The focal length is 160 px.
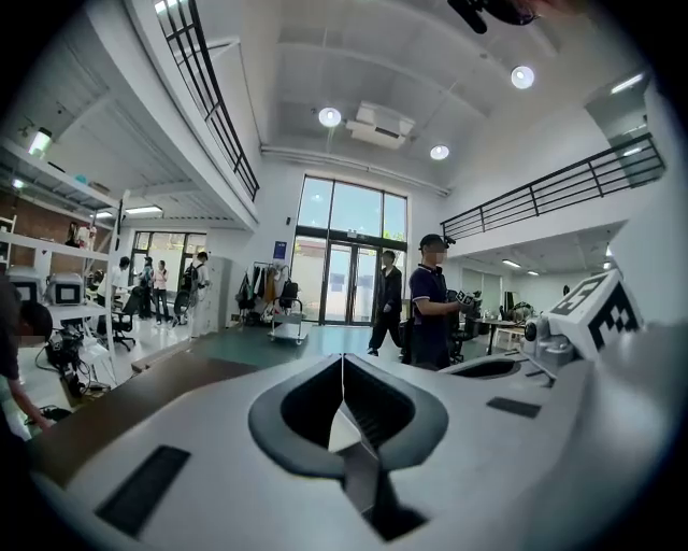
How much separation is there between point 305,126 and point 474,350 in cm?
786.2

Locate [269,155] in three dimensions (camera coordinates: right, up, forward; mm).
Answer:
(-2190, 3535, 4047)

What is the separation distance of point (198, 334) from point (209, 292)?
1036 mm

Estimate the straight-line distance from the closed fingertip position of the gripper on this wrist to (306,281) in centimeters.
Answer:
457.8

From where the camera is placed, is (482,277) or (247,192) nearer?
(247,192)

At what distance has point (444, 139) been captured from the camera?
3.795 m

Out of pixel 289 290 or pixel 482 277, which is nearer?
pixel 289 290

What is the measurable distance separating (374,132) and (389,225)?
111.35 inches

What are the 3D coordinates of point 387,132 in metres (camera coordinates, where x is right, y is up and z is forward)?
(1.096, 3.325, 3.086)

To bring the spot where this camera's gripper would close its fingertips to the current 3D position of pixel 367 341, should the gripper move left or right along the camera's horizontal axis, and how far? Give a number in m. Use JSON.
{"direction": "right", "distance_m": 0.574}

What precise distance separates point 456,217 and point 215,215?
7.176 meters

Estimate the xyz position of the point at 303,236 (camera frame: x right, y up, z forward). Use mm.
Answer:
(-1112, 1051, 4614)

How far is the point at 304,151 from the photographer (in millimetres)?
3988

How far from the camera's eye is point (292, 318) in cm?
278.8

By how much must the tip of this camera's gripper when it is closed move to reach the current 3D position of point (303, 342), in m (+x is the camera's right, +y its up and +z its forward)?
(-0.789, -1.406, 3.022)

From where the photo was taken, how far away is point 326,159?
4.229 m

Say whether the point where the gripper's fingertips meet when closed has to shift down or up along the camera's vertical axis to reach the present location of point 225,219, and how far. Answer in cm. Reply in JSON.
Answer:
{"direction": "up", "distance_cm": 150.1}

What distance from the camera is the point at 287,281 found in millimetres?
3890

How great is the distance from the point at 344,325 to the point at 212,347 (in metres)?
3.415

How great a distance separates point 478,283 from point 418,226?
378.4cm

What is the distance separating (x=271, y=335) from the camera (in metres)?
2.744

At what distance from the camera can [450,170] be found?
4749 millimetres

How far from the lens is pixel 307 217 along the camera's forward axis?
183.51 inches

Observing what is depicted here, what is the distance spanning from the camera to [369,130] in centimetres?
350.2
